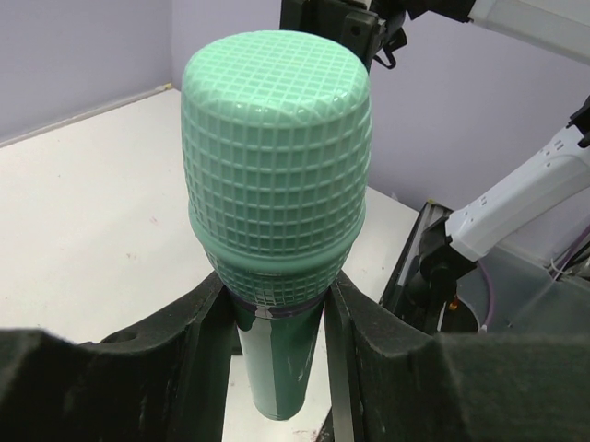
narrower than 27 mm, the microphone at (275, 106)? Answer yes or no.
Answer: No.
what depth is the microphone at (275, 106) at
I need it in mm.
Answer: 59
